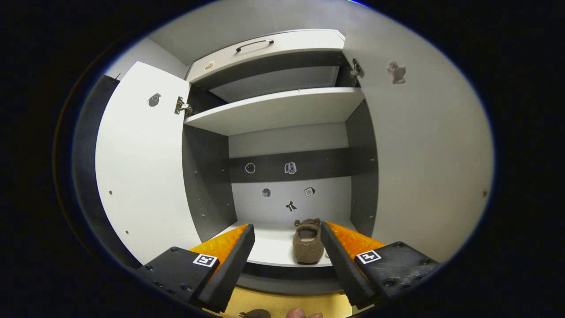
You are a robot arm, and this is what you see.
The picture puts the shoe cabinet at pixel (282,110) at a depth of 0.360 m.
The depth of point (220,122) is 0.388 m.
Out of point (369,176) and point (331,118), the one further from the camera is point (331,118).
